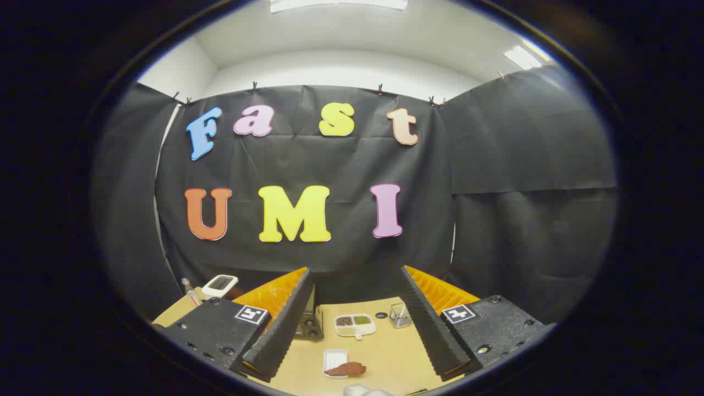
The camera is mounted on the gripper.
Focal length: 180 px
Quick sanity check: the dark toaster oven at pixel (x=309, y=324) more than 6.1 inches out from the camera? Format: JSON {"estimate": true}
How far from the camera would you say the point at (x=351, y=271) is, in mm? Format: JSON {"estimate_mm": 804}
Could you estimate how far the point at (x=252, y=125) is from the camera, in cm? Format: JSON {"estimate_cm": 75.2}
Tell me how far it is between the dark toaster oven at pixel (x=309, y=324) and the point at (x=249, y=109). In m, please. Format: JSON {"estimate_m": 1.189}
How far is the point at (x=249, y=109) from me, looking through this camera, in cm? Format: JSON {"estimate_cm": 74.5}
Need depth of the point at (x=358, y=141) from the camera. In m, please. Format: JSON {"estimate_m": 0.875}
